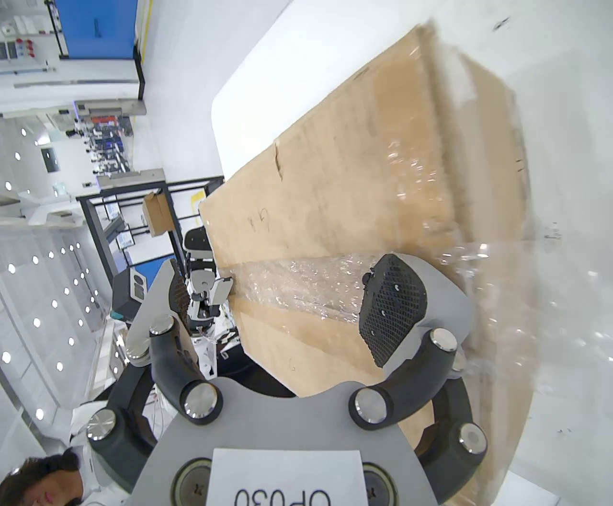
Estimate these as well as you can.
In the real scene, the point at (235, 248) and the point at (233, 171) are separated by 36.0 centimetres, point to point.
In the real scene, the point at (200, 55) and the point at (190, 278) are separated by 227.1 centimetres, point to point.
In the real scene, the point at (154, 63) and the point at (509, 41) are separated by 401.3 centimetres, point to point.
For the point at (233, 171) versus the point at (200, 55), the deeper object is the point at (200, 55).
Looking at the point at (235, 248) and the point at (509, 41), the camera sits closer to the point at (509, 41).
